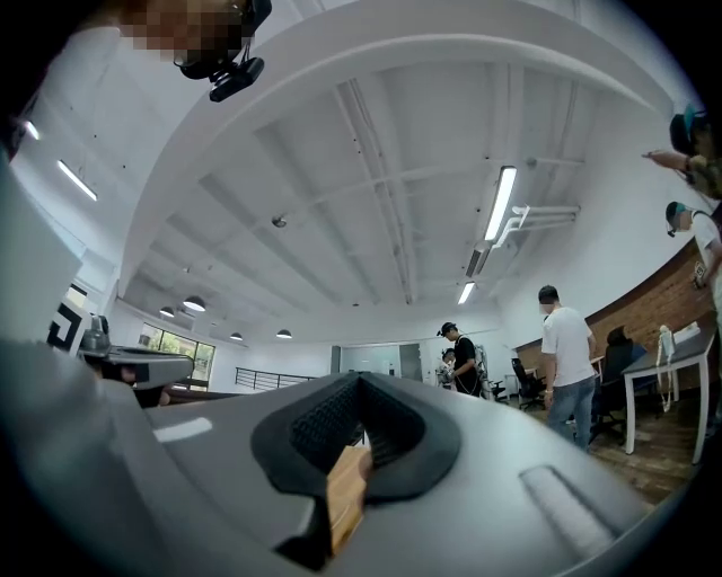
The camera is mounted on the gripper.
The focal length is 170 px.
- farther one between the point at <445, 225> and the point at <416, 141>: point at <445, 225>
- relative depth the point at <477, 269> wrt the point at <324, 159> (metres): 0.90
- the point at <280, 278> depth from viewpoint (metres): 4.45
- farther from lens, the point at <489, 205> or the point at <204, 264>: point at <204, 264>
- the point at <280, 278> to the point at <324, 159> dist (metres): 3.42
